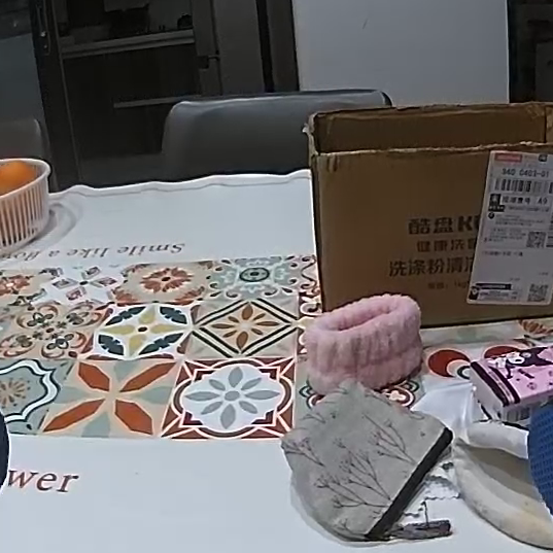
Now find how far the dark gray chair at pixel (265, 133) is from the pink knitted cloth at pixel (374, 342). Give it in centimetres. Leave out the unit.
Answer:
58.9
